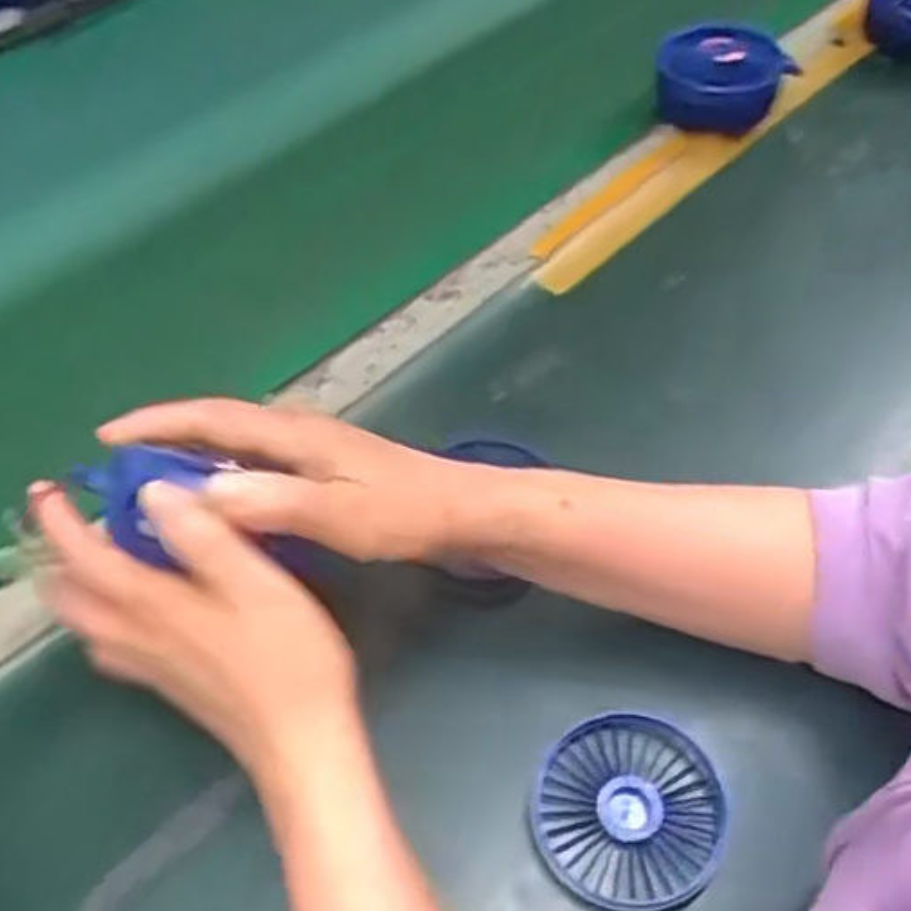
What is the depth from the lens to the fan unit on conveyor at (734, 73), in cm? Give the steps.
Edge pixels: (655, 70), (798, 70)
True size parallel to the image plane ≈ 10.2 cm
Size in the image = 798 - 655 = 143 px
Focal length ≈ 1020 px
Distance from the camera = focal length × true size / size in the image = 1020 × 10.2 / 143 = 72.8 cm
